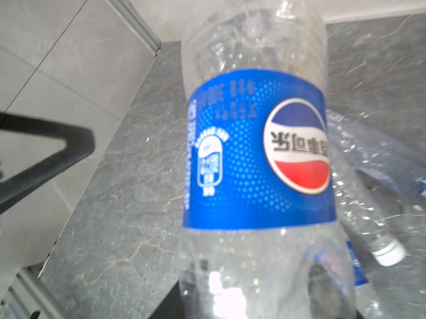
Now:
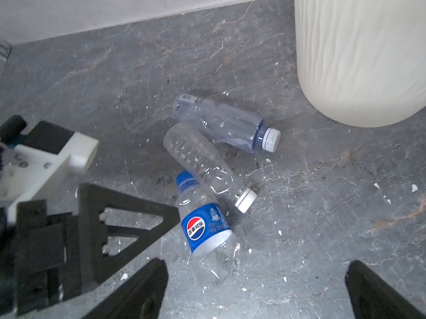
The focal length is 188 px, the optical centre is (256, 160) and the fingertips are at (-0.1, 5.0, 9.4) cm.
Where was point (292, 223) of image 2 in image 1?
out of view
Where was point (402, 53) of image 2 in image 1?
out of view
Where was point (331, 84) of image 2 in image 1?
out of view
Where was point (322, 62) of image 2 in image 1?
out of view
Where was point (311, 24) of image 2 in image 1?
out of view
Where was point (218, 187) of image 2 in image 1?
[362, 226]
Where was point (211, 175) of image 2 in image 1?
[356, 211]
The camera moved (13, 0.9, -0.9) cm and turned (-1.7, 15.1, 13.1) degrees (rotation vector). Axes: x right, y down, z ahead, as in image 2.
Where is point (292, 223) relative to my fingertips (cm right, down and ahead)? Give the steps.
Same point in image 1: out of view, so can't triangulate
Estimated depth ~ 27.5 cm
Right of the camera ~ 5.3 cm
Down from the camera ~ 8.6 cm
Offset = (right, down, depth) - fingertips = (5.3, 8.6, 27.5) - (-0.1, 5.0, 9.4) = (5.4, 3.6, 18.1) cm
If I closed now, would that point be between the fingertips? no
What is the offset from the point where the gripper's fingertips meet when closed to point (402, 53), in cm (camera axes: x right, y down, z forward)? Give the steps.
Same point in image 1: out of view, so can't triangulate
Estimated depth ~ 15.5 cm
Right of the camera ~ 12.1 cm
Down from the camera ~ -8.3 cm
Offset = (right, down, depth) - fingertips = (12.1, -8.3, 15.5) - (-0.1, 5.0, 9.4) = (12.2, -13.3, 6.1) cm
If I closed now, would that point be between the fingertips? no
